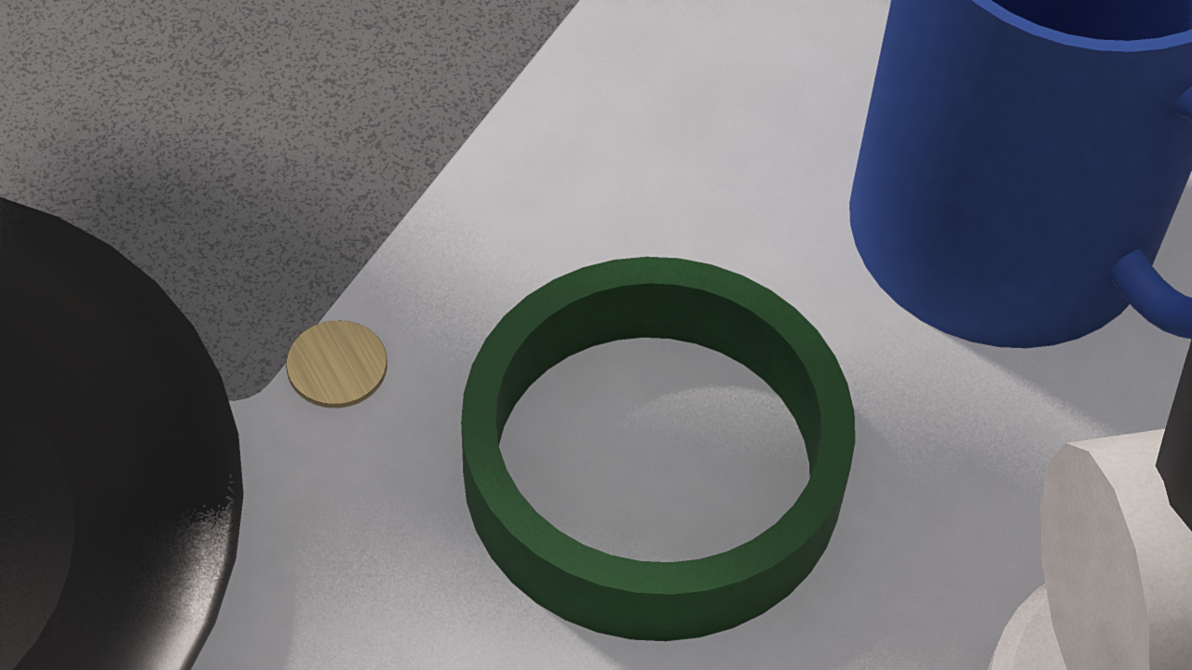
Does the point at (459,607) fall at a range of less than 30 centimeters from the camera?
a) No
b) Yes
a
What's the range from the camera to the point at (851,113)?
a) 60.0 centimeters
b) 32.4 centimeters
a
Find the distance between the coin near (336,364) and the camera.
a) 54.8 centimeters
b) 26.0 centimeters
a
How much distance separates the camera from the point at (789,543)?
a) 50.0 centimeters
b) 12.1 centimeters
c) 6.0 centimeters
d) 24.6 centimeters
a
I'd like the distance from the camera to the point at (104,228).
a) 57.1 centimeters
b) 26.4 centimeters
a
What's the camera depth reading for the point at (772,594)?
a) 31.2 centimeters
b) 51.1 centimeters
b
